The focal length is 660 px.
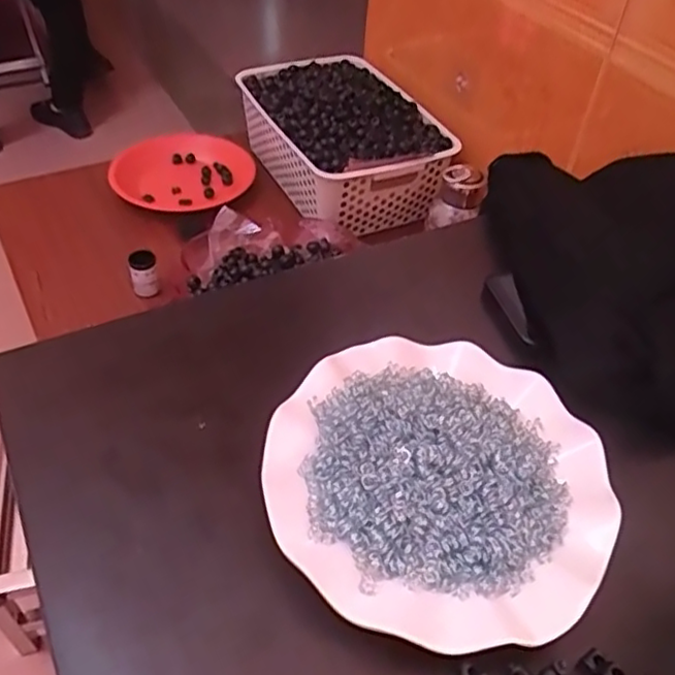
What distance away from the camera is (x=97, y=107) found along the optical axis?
206.0cm

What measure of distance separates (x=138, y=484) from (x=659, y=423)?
31.4 cm

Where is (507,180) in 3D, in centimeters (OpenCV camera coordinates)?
(14.5, -13.4, 56.5)

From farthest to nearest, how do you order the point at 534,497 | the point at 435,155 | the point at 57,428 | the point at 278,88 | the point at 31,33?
the point at 31,33
the point at 278,88
the point at 435,155
the point at 57,428
the point at 534,497

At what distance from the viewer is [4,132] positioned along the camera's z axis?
1.81 metres

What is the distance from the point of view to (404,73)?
3.232 feet

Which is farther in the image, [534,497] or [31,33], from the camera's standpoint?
[31,33]

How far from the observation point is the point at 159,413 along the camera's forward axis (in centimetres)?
40.6

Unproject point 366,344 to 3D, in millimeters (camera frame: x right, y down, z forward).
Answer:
(19, 4, 420)

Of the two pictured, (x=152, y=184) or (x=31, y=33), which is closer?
(x=152, y=184)

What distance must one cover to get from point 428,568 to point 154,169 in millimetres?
762

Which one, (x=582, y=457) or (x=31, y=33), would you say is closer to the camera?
(x=582, y=457)

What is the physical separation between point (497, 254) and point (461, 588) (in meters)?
0.28

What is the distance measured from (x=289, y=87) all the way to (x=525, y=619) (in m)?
0.76

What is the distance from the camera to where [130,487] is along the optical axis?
0.37m

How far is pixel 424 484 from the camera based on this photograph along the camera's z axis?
0.34 meters

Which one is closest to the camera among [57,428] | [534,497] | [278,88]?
[534,497]

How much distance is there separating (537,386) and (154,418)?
23.5cm

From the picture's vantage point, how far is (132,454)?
0.39 m

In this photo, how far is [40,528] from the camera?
349mm

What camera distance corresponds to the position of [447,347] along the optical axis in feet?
1.40

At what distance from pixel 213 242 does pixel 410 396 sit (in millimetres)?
449

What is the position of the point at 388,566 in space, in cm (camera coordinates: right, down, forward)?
(2.5, 11.3, 32.8)
